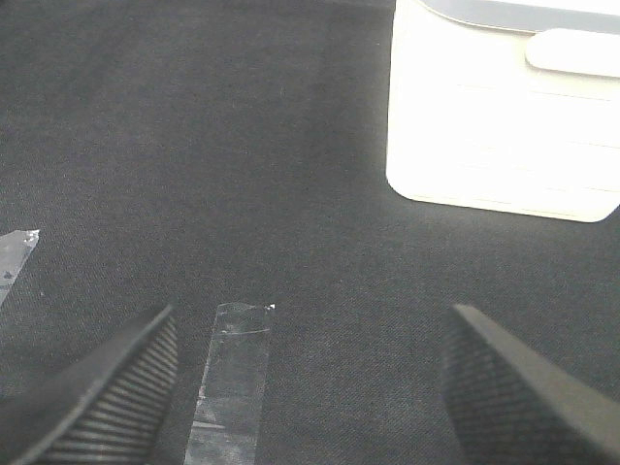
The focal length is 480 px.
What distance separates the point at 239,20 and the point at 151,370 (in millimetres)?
628

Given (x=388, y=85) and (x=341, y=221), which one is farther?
(x=388, y=85)

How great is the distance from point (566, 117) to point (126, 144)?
1.313ft

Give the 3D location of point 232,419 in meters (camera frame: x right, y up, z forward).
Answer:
(-0.053, -0.129, 0.342)

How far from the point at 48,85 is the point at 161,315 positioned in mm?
544

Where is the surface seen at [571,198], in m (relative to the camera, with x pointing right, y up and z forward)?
(0.226, 0.030, 0.424)

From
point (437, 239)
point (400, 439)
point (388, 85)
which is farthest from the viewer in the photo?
point (388, 85)

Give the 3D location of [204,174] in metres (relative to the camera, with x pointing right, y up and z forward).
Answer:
(-0.104, 0.057, 0.477)

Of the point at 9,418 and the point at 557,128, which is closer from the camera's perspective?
the point at 9,418

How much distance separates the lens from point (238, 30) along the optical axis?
0.630 meters

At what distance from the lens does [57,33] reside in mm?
610

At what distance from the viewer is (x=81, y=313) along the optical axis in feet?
1.260

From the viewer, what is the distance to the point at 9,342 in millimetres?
368

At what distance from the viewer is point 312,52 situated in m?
0.608

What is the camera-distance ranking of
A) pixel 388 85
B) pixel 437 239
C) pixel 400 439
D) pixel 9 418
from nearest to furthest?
pixel 9 418, pixel 400 439, pixel 437 239, pixel 388 85

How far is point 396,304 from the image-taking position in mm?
399

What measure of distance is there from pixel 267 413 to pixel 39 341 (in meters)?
0.180

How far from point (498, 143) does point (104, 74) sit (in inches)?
17.46

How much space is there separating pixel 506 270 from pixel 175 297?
11.06 inches

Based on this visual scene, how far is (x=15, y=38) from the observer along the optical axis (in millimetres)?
600

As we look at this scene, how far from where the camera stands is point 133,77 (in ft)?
1.845

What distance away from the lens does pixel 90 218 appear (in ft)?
1.438

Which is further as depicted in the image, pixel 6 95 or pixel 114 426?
pixel 6 95
